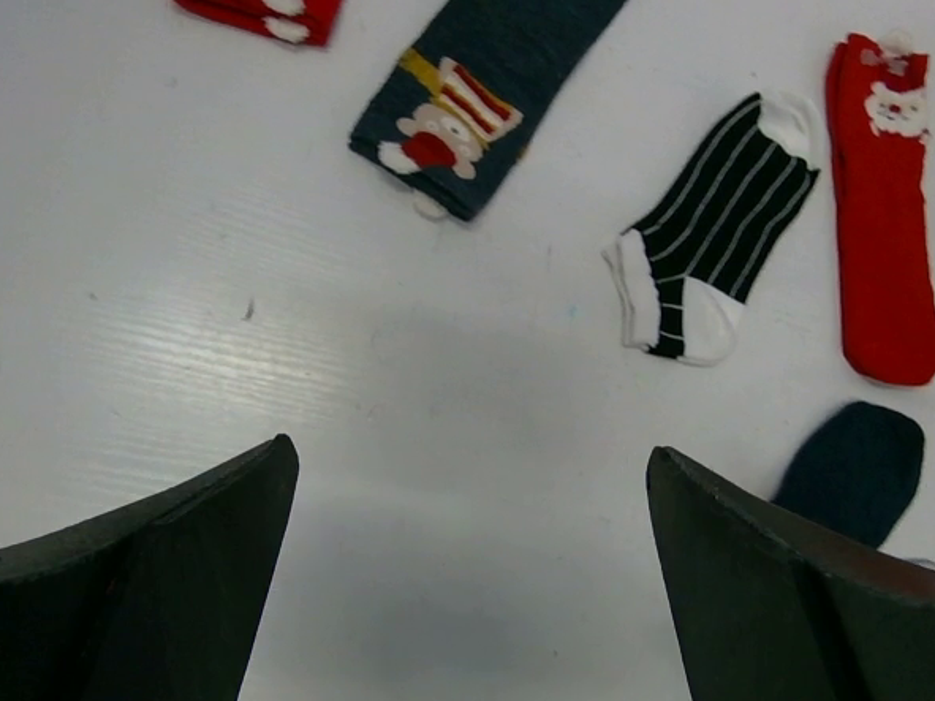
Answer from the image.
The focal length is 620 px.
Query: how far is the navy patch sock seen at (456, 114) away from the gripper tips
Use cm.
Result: about 25.3 cm
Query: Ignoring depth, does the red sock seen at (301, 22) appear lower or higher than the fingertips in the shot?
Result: higher
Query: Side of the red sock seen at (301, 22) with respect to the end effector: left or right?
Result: left
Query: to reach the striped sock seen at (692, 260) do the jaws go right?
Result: yes
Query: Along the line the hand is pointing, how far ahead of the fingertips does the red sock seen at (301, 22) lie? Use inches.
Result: about 10.5 in
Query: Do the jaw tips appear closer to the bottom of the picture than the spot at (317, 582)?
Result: no
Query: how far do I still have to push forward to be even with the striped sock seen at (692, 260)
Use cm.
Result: about 21.7 cm
